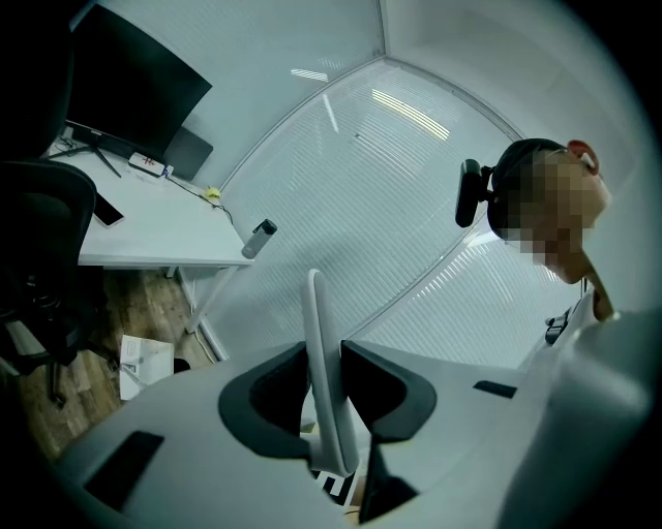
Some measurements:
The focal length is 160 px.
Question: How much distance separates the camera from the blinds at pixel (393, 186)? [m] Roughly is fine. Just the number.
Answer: 0.61

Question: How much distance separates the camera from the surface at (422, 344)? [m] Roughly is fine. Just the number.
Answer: 0.57

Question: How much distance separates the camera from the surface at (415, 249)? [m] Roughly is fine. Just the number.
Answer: 0.59

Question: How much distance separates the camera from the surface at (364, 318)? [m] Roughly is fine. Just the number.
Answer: 0.64

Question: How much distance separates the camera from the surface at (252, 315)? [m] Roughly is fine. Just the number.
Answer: 0.79

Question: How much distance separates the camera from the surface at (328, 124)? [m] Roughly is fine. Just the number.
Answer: 0.69

